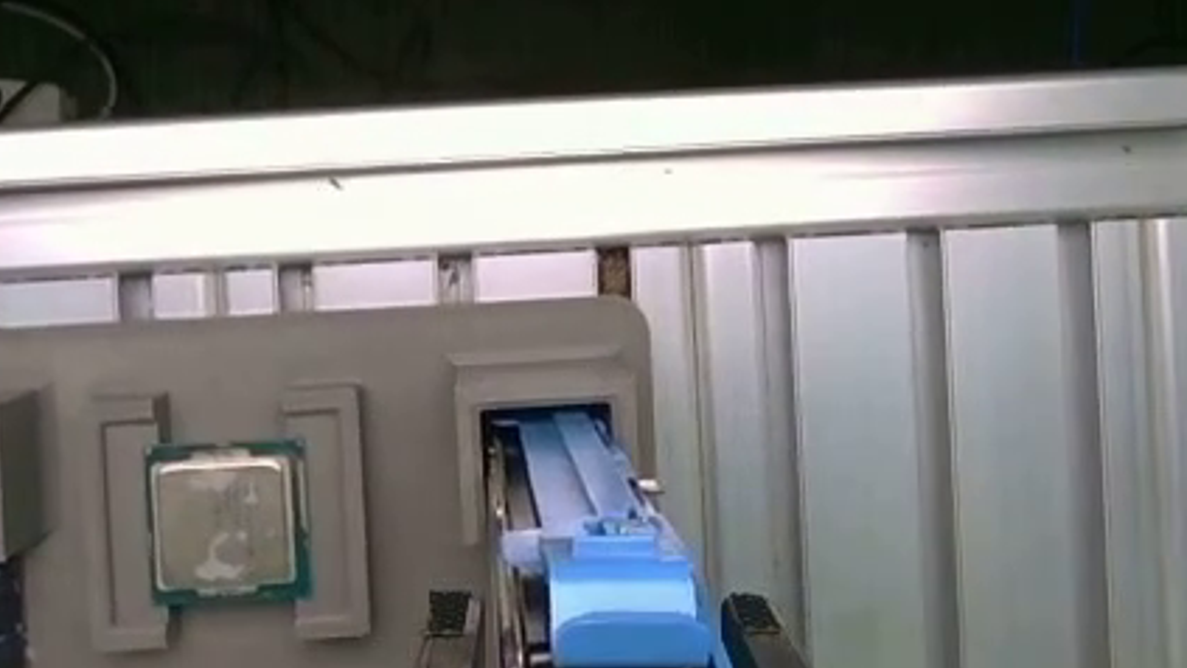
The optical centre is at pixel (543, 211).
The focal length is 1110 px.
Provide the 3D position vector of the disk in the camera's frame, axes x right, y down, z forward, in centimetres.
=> (0.9, 4.5, 17.8)
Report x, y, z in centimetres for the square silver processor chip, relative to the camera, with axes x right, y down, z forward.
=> (-7.2, 7.2, 25.6)
